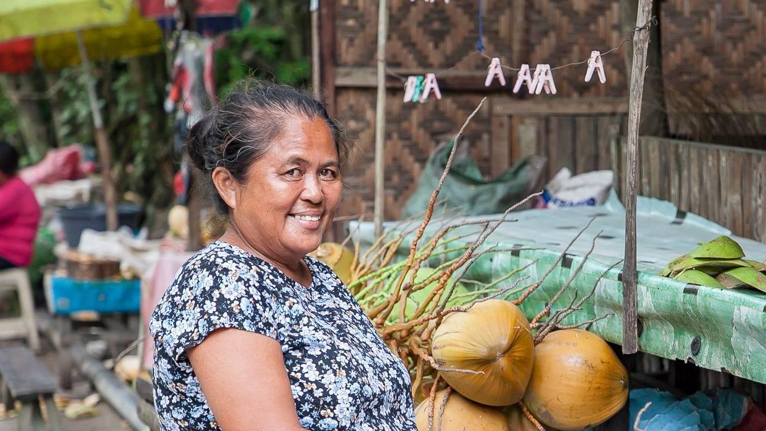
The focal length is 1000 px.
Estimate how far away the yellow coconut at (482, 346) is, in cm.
280.5
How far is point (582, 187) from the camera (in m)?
4.871
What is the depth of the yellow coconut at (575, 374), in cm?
294.9
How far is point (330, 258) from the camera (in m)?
3.609
